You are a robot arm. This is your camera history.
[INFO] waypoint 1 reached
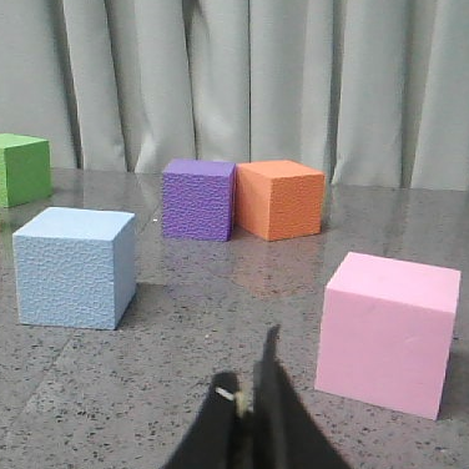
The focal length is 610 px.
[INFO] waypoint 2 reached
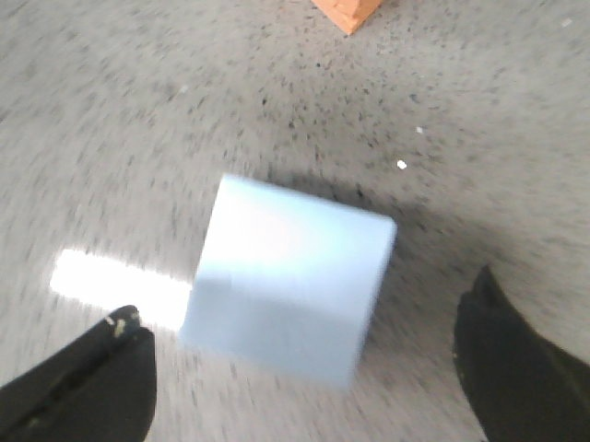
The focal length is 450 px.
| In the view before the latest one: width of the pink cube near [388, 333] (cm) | 6.3 |
